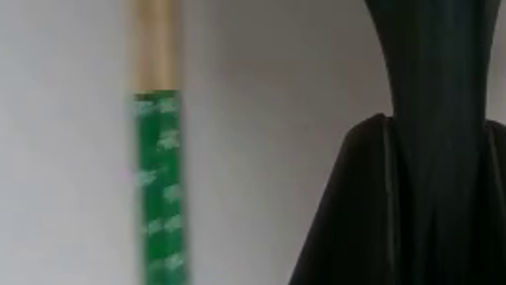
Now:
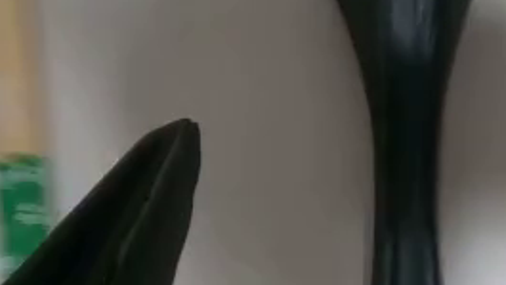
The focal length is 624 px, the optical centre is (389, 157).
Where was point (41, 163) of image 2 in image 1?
[181, 98]
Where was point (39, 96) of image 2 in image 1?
[182, 42]
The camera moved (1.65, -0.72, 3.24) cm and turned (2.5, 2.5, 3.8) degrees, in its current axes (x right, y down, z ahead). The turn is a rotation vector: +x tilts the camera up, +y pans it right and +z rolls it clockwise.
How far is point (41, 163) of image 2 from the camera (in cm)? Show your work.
Same point in image 1: (181, 98)
Lens distortion: small
With the camera's turn undone = (181, 98) rotated by (-2.5, -2.5, -3.8) degrees = (148, 140)
Parallax in x = 148 − 41 = 107 px
Pixels from centre = 148 − 389 = -241 px
Depth = (focal length × move right − pixels from centre × move ahead) / parallax = (624 × 1.65 − (-241) × 3.24) / 107 = (1029.6 − (-780.84)) / 107 = 1810.44 / 107 = 16.9 cm
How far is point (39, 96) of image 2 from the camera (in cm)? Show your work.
Same point in image 1: (182, 42)
Lens distortion: small
With the camera's turn undone = (182, 42) rotated by (-2.5, -2.5, -3.8) degrees = (146, 83)
Parallax in x = 146 − 39 = 107 px
Pixels from centre = 146 − 389 = -243 px
Depth = (focal length × move right − pixels from centre × move ahead) / parallax = (624 × 1.65 − (-243) × 3.24) / 107 = (1029.6 − (-787.32)) / 107 = 1816.92 / 107 = 17.0 cm
